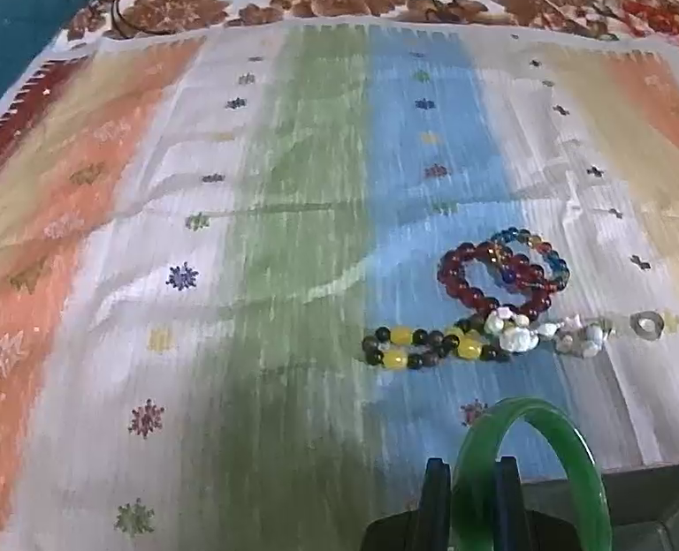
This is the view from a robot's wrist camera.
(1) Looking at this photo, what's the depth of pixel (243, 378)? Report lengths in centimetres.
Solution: The camera is 30.8 centimetres from pixel (243, 378).
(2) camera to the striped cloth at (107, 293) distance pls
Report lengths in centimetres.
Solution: Its depth is about 36.3 centimetres.
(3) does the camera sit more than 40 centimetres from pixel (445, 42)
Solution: yes
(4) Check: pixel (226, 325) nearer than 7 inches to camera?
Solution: no
